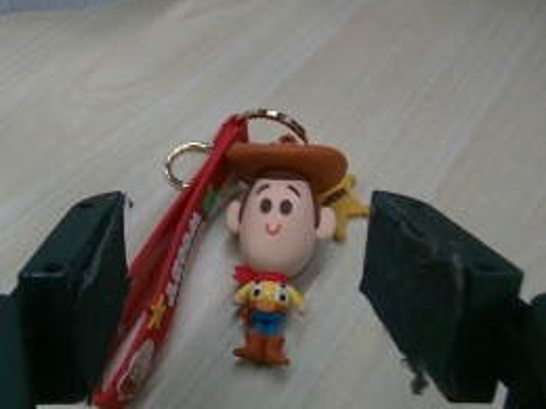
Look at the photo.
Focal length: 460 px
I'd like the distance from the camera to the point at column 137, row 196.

16.9cm

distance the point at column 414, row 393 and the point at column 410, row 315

6.6cm

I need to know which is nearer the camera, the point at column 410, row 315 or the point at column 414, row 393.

The point at column 410, row 315

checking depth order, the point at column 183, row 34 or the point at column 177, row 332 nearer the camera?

The point at column 177, row 332

